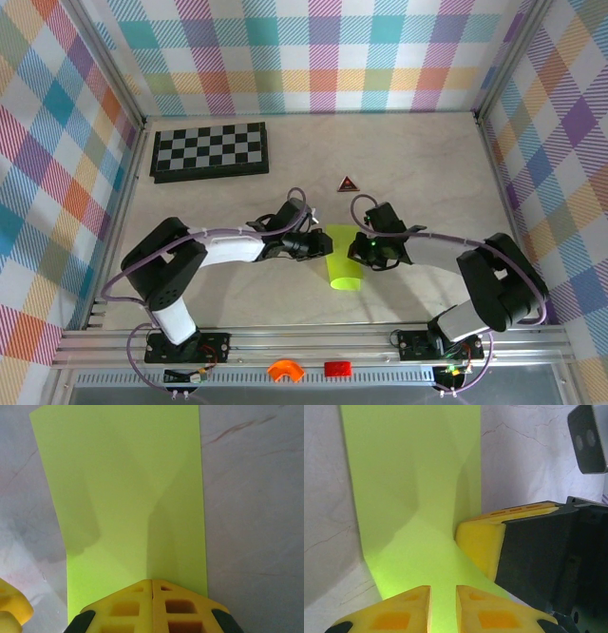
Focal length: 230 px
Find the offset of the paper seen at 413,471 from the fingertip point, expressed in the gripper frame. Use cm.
1.6 to the left, 3.9 up, 5.0 forward
